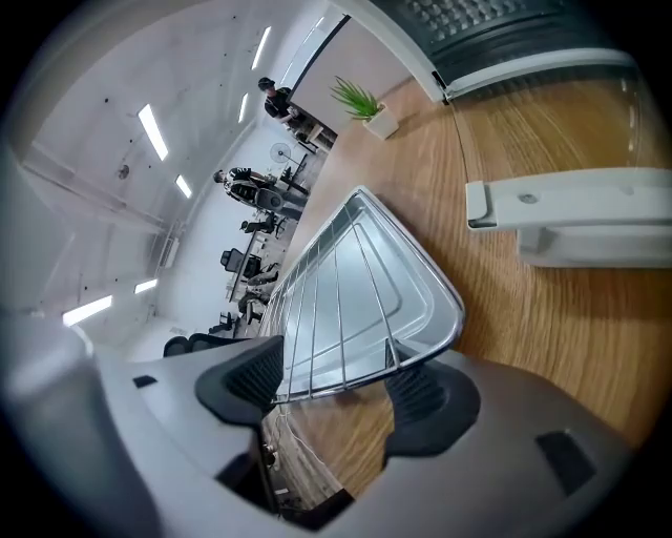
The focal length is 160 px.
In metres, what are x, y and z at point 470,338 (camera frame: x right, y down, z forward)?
(0.087, 0.049, 0.077)

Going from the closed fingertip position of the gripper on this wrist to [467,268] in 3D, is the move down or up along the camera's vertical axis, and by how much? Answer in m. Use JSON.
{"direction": "up", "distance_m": 0.049}

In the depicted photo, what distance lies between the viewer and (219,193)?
3.771m

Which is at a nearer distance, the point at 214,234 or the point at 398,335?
the point at 398,335

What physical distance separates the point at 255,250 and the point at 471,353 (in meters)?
3.945

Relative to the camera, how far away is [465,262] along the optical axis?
9.6 cm

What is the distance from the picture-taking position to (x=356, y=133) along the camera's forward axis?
0.367 m

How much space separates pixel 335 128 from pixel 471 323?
744 millimetres

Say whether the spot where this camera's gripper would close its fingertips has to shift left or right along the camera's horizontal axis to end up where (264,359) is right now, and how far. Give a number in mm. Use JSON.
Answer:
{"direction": "left", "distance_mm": 27}

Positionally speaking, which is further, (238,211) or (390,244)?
(238,211)

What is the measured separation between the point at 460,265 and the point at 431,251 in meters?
0.028

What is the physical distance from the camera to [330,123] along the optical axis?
51.2cm

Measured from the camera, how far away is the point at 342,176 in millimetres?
327

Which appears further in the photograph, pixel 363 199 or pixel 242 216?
pixel 242 216

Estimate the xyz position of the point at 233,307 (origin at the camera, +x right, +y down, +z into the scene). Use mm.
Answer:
(-2890, 1273, 3983)

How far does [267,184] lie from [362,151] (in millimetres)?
2533

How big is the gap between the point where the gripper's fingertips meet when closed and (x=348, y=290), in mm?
56

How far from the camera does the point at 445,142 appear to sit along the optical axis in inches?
5.32

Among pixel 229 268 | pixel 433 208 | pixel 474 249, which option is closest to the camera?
pixel 474 249

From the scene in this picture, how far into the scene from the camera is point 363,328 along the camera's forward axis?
12.9cm

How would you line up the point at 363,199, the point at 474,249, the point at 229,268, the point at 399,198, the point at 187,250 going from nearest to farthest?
the point at 474,249
the point at 399,198
the point at 363,199
the point at 229,268
the point at 187,250

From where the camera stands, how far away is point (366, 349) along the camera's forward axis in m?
0.119

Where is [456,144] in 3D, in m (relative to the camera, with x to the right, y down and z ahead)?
(0.133, -0.129, 0.123)

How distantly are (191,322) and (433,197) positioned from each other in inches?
219.04

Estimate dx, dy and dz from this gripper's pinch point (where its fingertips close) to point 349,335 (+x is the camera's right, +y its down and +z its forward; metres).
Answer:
(0.020, 0.013, 0.029)

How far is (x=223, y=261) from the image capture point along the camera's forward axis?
2932 mm

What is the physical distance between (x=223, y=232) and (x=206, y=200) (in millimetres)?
1150
